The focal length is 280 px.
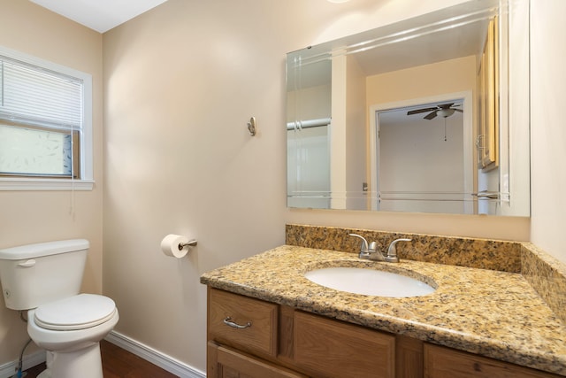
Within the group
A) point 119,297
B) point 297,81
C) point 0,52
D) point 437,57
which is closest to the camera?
point 437,57

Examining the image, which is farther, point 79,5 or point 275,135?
point 79,5

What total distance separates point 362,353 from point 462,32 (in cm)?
116

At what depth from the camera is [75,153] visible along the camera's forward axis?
7.06ft

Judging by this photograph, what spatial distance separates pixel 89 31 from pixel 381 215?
8.37 feet

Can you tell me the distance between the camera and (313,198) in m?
1.36

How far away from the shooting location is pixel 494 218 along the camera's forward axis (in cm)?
101

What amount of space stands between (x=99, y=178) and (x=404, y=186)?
2228mm

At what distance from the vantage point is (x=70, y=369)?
1489 millimetres

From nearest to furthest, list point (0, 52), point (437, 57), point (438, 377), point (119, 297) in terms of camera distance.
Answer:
point (438, 377) < point (437, 57) < point (0, 52) < point (119, 297)

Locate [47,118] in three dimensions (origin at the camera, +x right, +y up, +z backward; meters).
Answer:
(-1.66, 0.50, -1.98)

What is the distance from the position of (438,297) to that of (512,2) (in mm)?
1029

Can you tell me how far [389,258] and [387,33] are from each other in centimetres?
92

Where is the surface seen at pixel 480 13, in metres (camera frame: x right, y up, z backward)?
(0.72, 0.64, -1.03)

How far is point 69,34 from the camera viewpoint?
6.82 feet

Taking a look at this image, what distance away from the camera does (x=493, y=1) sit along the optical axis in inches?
39.6

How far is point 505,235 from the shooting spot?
99 centimetres

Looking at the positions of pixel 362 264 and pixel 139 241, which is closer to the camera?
pixel 362 264

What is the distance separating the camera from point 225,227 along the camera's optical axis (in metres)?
1.62

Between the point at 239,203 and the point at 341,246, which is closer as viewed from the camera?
the point at 341,246

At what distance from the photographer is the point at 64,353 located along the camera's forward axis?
149 centimetres

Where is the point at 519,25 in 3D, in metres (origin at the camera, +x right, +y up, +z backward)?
(0.80, 0.55, -0.95)

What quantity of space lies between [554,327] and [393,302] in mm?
307
